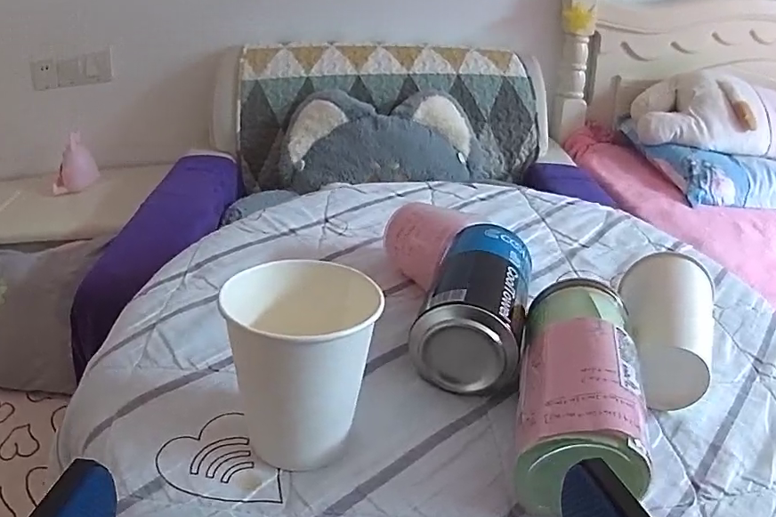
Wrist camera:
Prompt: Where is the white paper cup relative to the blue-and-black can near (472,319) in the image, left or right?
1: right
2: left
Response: 2

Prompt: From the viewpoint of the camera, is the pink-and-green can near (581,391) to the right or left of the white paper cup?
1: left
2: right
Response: 2

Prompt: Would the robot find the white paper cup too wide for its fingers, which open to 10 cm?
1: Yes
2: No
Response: 2

